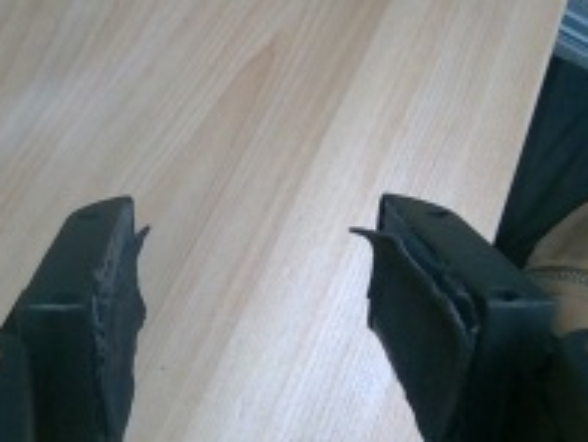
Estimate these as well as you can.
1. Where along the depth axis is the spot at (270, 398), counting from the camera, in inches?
Around 9.1in.
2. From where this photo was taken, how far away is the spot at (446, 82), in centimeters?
Around 31.1cm.
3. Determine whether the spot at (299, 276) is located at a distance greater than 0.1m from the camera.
Yep.
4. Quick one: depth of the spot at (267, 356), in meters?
Around 0.237m.
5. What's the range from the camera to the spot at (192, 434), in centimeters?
Around 21.8cm.
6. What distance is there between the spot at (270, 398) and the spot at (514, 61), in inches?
Around 8.0in.
